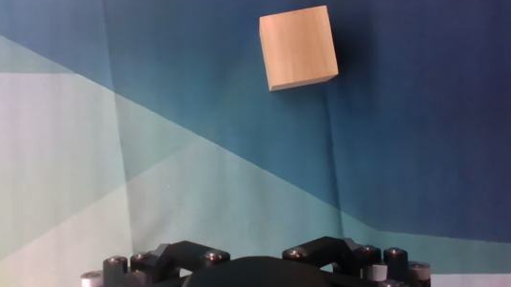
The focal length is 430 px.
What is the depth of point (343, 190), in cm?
43.1
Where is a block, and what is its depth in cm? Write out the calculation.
Pixel: (295, 32)
Edges: (291, 12), (304, 85)
Apparent size = √((304 - 291)² + (85 - 12)²) = 74 px
Real size ≈ 6.4 cm
Distance from the camera = focal length · real size / apparent size = 430 · 6.4 / 74 = 37.2 cm
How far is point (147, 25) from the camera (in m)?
0.43
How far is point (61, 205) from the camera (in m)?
0.43
